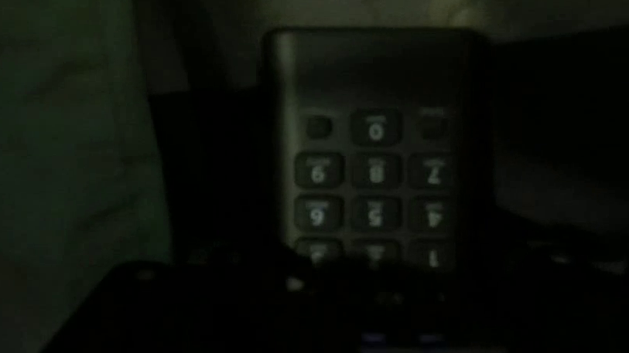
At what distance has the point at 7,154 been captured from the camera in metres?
0.125

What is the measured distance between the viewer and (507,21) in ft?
0.506

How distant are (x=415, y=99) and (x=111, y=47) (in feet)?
0.241

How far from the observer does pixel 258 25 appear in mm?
143

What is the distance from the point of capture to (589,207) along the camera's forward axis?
17.1 cm

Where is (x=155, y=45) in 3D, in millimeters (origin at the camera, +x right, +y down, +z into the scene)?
(-44, -36, 151)

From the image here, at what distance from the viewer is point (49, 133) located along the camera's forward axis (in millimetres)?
126

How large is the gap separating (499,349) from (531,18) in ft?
0.301

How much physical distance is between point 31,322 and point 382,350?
0.287 ft

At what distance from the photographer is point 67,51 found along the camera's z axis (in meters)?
0.125

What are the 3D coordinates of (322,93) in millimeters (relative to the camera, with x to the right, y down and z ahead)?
(2, -20, 132)

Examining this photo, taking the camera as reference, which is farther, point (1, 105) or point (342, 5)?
point (342, 5)

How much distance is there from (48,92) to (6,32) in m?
0.016

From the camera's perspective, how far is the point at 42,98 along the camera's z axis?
12.4 cm

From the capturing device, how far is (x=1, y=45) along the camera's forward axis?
4.74 inches
